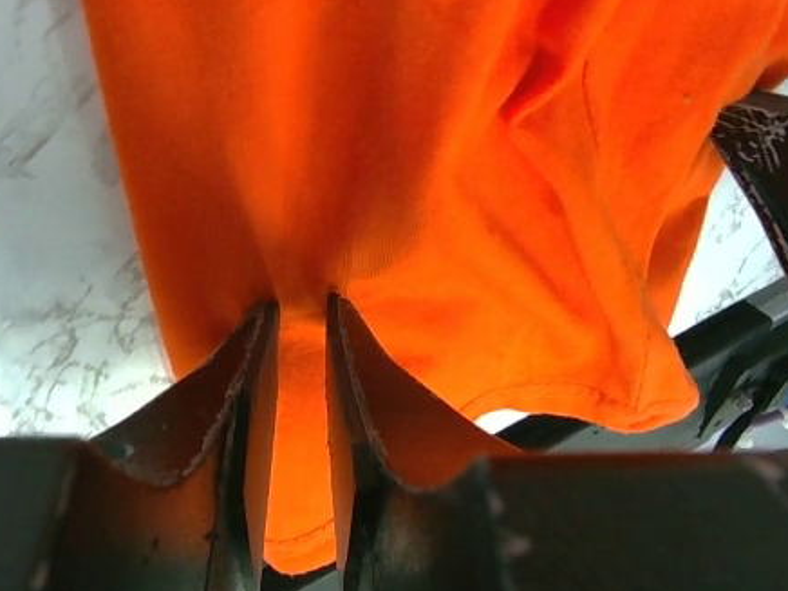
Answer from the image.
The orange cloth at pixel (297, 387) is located 18 millimetres from the end effector's fingertips.
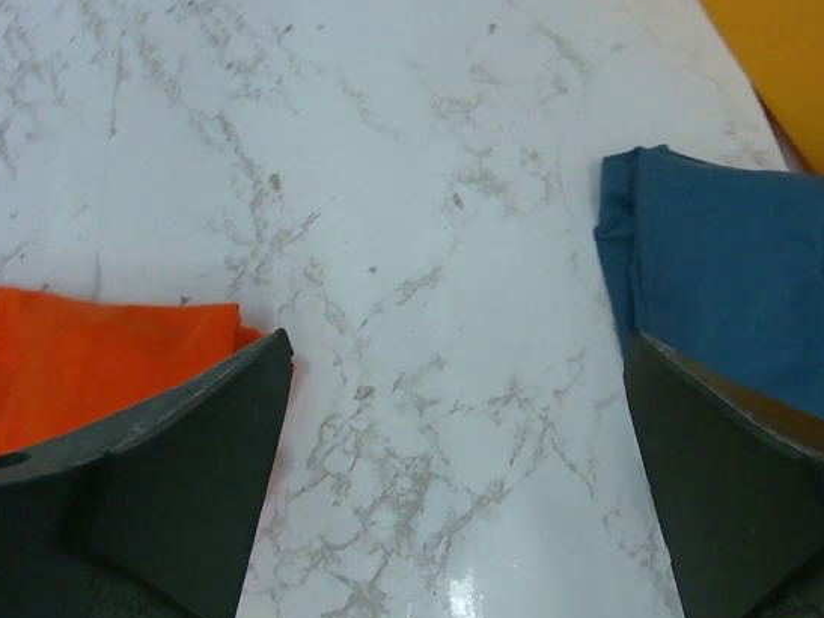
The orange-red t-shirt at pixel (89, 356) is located 252 millimetres from the end effector's fingertips.
